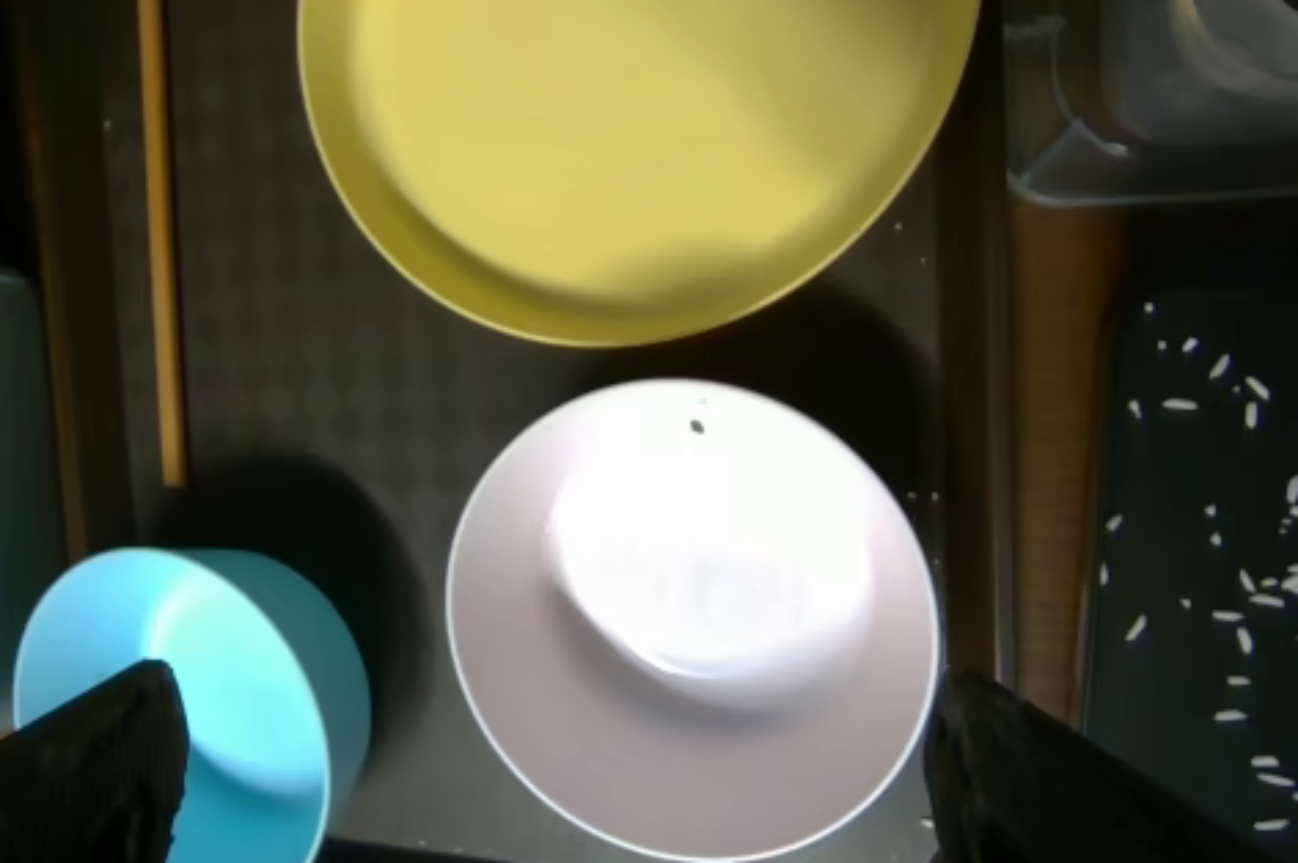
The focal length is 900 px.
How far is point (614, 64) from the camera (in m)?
0.255
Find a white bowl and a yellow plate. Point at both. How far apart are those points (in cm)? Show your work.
White bowl: at (708, 726), depth: about 25.7 cm
Yellow plate: at (628, 105), depth: about 25.4 cm
Offset across the image: about 18.0 cm
Depth offset = 25.7 - 25.4 = 0.3 cm
Straight-line distance = sqrt(offset across the image^2 + depth offset^2) = sqrt(18.0^2 + 0.3^2) = 18.0 cm
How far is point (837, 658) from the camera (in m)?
0.243
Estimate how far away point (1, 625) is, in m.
0.316
